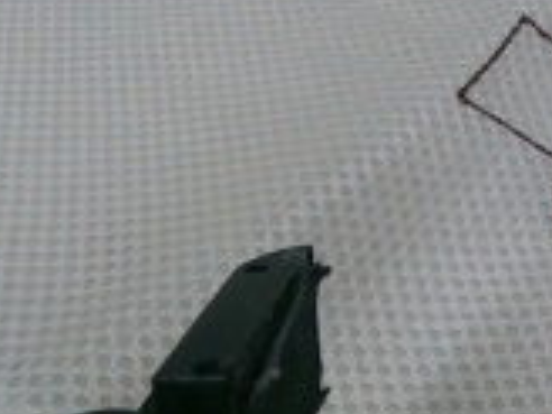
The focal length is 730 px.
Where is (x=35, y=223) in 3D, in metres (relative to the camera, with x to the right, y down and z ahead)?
(-0.052, 0.004, 0.181)

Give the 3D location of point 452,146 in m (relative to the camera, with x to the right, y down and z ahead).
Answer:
(0.042, -0.015, 0.172)

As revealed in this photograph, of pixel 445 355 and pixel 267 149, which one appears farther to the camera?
pixel 267 149

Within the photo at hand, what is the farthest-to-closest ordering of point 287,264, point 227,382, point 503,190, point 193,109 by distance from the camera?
point 193,109
point 503,190
point 287,264
point 227,382

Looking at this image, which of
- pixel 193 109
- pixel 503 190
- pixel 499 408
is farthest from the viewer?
pixel 193 109

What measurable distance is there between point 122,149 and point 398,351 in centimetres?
8.6

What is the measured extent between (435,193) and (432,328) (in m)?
0.034

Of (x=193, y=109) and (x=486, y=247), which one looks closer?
(x=486, y=247)

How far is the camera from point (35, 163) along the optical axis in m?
0.191

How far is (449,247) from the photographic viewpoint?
0.157 meters

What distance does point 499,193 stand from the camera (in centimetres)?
16.3

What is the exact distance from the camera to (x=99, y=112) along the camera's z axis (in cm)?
19.8

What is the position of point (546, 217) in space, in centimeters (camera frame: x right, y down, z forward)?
(6.1, 0.2, 15.7)

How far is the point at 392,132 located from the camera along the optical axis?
17.8 cm

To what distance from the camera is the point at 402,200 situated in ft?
0.543

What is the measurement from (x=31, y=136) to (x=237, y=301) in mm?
126

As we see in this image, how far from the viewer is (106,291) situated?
0.548 feet

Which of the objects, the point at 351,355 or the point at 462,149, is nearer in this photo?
the point at 351,355

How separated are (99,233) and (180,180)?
0.070ft

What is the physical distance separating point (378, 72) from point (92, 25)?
81 mm

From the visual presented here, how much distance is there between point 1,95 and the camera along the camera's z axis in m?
0.207

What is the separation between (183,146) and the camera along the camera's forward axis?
0.188m
